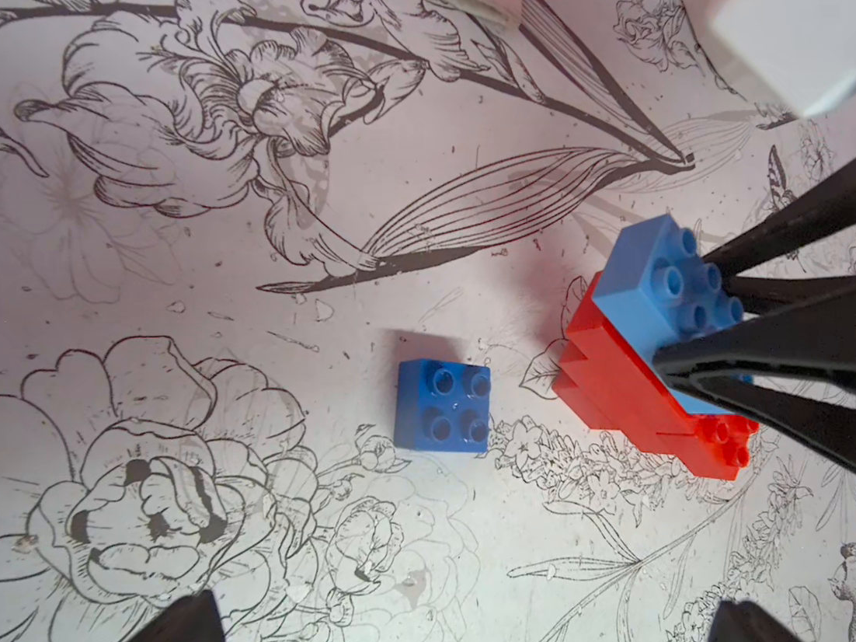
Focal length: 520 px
**Which horizontal way, in image terms, does the heart need to be moved to align with the gripper? Format: JSON**
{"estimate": "left"}

**Given that the small blue square won't move, must the heart go left or right to reach it? Format: JSON**
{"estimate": "left"}

